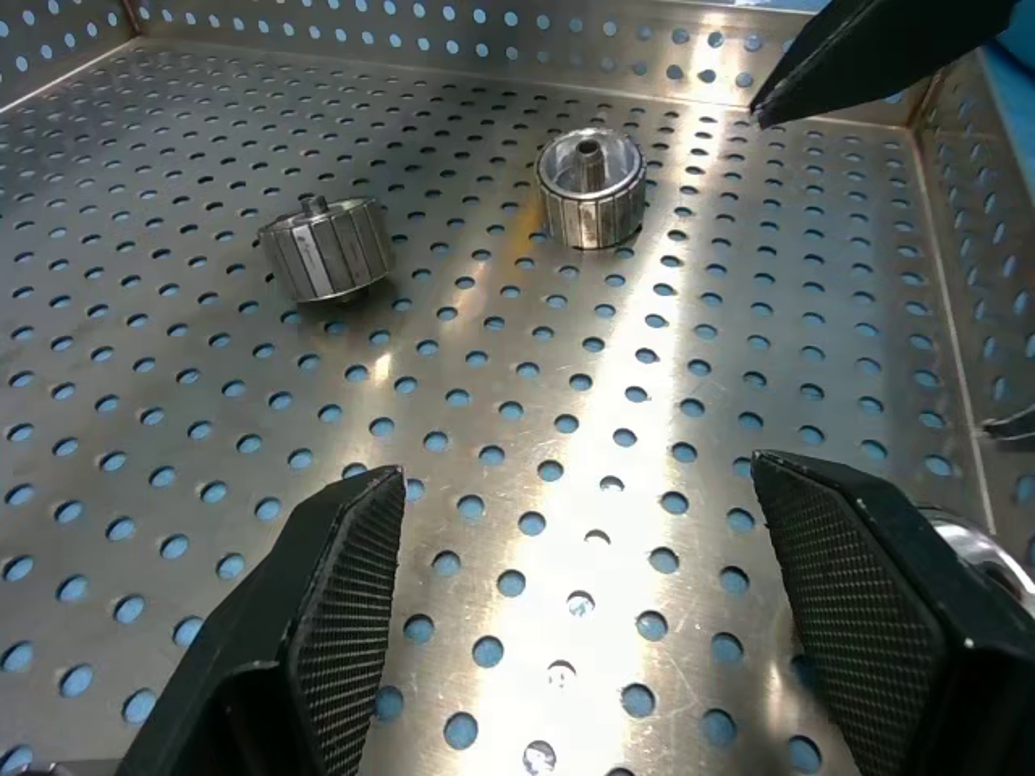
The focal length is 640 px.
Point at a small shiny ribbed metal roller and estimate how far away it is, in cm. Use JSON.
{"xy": [329, 251], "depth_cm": 17.8}
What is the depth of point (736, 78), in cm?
27.7
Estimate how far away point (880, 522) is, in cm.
7.5
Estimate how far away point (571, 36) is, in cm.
29.0
